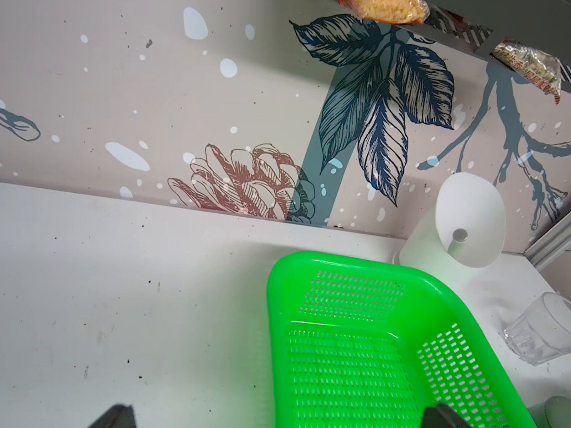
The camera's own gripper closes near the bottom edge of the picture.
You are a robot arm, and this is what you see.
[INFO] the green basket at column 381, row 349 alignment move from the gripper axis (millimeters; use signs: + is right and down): (138, 222)
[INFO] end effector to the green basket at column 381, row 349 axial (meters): 0.25
